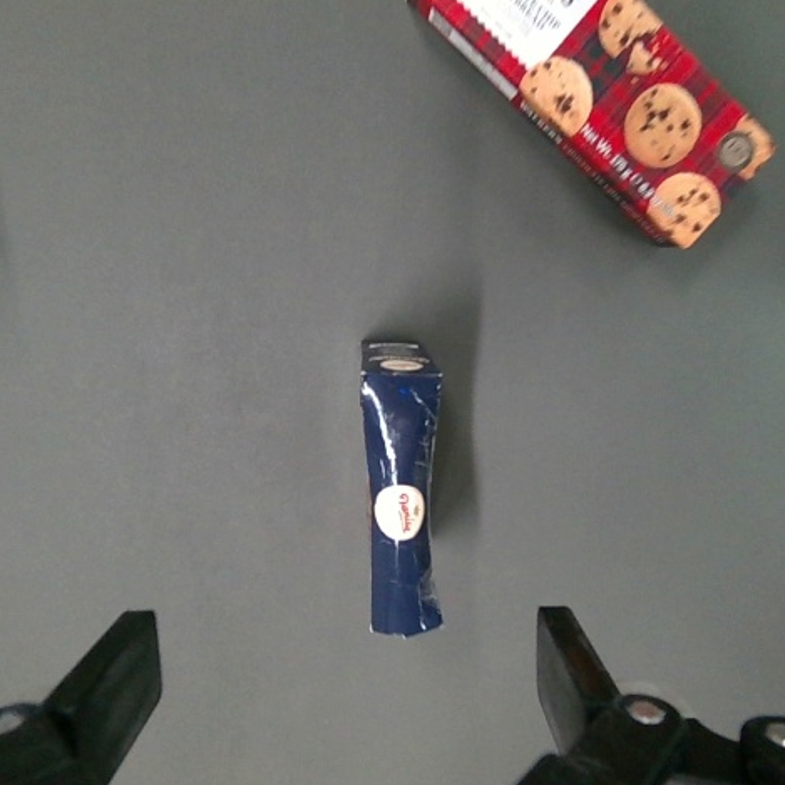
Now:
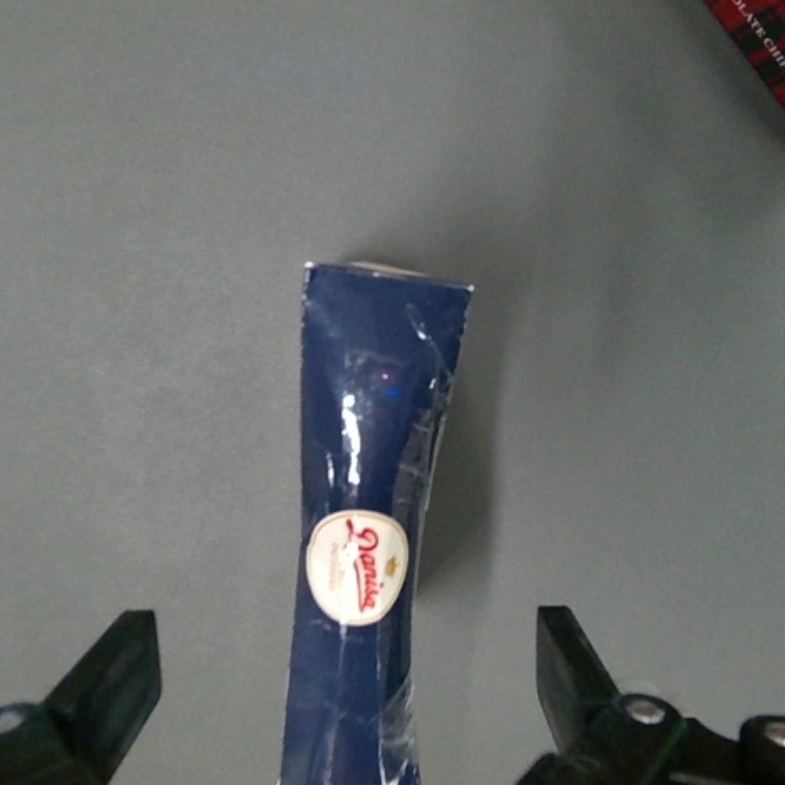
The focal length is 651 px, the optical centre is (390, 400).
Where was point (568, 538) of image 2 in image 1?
[524, 488]
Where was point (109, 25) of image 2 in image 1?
[218, 211]
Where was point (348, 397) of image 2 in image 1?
[388, 432]
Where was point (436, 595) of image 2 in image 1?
[445, 532]
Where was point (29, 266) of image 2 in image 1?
[180, 355]
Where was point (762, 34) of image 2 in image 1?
[602, 183]
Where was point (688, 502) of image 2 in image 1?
[599, 460]
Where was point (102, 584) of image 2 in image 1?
[237, 544]
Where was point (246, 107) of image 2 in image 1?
[302, 249]
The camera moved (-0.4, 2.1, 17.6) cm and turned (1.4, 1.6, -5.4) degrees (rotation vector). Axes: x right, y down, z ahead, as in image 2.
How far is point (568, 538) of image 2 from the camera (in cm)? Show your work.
In image 1: (524, 488)
Lens distortion: small
Corrected for the turn = (524, 488) rotated by (-1.4, -1.6, 5.4) degrees = (496, 515)
Disparity in x = 496 - 568 = -72 px
Pixels from centre = 496 - 390 = 106 px
Depth = (focal length * move right - pixels from centre * move ahead) / disparity = (651 * (-0.4) - 106 * 17.6) / (-72) = (-260.4 - 1865.6) / (-72) = -2126 / (-72) = 29.5 cm
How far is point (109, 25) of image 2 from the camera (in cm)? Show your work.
In image 1: (218, 211)
Lens distortion: small
Corrected for the turn = (218, 211) rotated by (-1.4, -1.6, 5.4) degrees = (218, 211)
Disparity in y = 211 - 25 = 186 px
Pixels from centre = 211 - 400 = -189 px
Depth = (focal length * move down - pixels from centre * move ahead) / disparity = (651 * 2.1 - (-189) * 17.6) / 186 = (1367.1 - (-3326.4)) / 186 = 4693.5 / 186 = 25.2 cm
